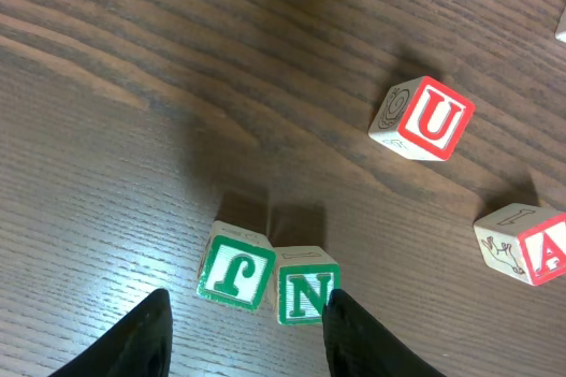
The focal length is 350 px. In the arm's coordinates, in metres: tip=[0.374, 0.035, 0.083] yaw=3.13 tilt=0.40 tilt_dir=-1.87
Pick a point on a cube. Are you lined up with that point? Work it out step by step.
Cube: pixel (236, 265)
Spot straight below the gripper: (225, 251)
Error right in the image ≈ 0.005 m
Error up in the image ≈ -0.007 m
Image right, in the arm's axes = (cos(yaw), sin(yaw)) = (cos(3.13), sin(3.13)) = (-1.000, 0.012)
Image up, in the arm's axes = (-sin(yaw), cos(yaw)) = (-0.012, -1.000)
Move = error right · image right + error up · image up = 0.005 · (-1.000, 0.012) + (-0.007) · (-0.012, -1.000) = (-0.005, 0.007) m
Goal = tip + move = (0.374, 0.035) + (-0.005, 0.007) = (0.369, 0.042) m
Length of the move = √((-0.005)² + 0.007²) = 0.009 m
Lined up (within 0.02 m)? 0.009 < 0.02, so yes
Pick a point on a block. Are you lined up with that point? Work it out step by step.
Block: pixel (418, 127)
Spot straight below the gripper: (225, 251)
Error right in the image ≈ 0.088 m
Error up in the image ≈ 0.057 m
Image right, in the arm's axes = (cos(yaw), sin(yaw)) = (cos(3.13), sin(3.13)) = (-1.000, 0.012)
Image up, in the arm's axes = (-sin(yaw), cos(yaw)) = (-0.012, -1.000)
Move = error right · image right + error up · image up = 0.088 · (-1.000, 0.012) + 0.057 · (-0.012, -1.000) = (-0.089, -0.056) m
Goal = tip + move = (0.374, 0.035) + (-0.089, -0.056) = (0.285, -0.021) m
Length of the move = √((-0.089)² + (-0.056)²) = 0.105 m
Lined up (within 0.02 m)? 0.105 ≥ 0.02, so no
